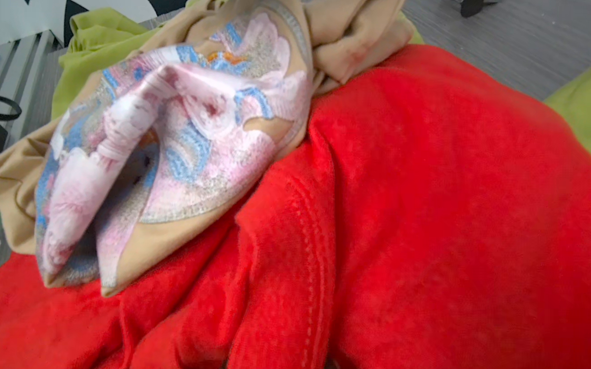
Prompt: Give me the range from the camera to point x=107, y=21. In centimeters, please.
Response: Approximately 26.2 cm

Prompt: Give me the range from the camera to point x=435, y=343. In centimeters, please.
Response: Approximately 8.0 cm

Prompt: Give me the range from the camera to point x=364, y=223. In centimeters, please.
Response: Approximately 9.4 cm

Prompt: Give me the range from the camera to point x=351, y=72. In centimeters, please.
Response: Approximately 13.4 cm

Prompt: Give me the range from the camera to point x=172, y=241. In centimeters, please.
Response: Approximately 10.5 cm

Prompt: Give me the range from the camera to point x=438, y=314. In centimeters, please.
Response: Approximately 8.3 cm

